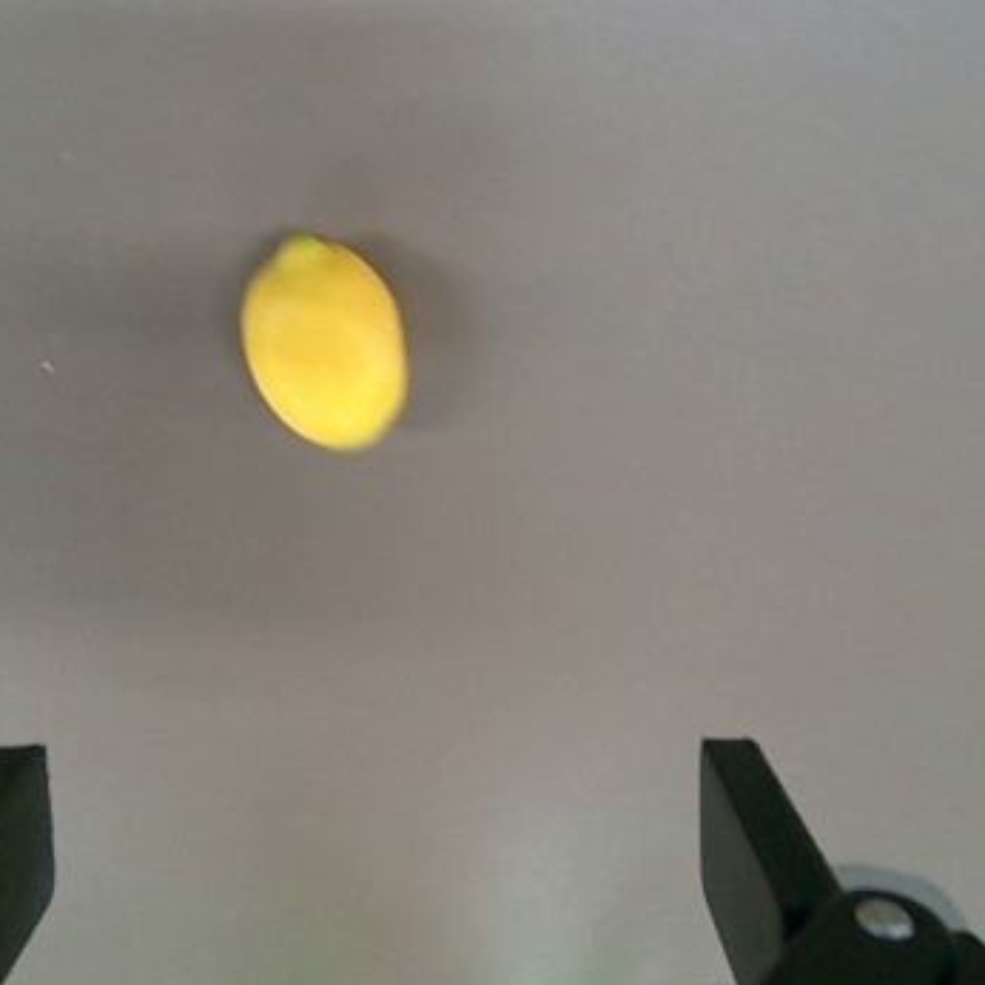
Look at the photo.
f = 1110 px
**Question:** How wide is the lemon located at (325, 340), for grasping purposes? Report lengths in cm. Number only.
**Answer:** 8.5

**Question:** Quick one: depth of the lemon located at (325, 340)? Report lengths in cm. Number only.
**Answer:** 43.7

